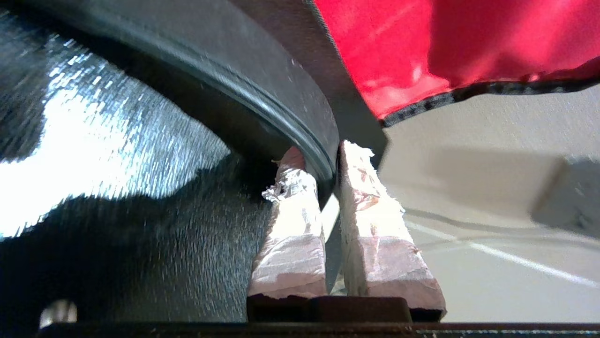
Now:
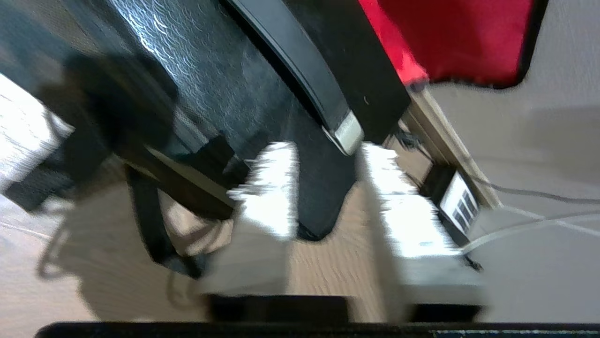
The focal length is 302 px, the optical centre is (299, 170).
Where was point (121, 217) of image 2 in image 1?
out of view
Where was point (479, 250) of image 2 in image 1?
hidden
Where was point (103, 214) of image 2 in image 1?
out of view
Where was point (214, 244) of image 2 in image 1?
hidden
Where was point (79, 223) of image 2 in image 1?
out of view
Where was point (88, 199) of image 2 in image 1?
out of view
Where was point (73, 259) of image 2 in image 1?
out of view
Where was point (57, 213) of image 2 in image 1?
out of view
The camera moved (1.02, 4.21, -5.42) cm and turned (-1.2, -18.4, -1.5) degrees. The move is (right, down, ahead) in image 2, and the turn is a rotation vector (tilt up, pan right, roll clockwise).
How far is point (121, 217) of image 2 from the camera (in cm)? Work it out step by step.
In image 1: out of view, so can't triangulate
Depth ≈ 30.5 cm
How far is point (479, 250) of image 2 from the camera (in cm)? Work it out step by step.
In image 1: hidden, so can't triangulate
Depth ≈ 67.2 cm
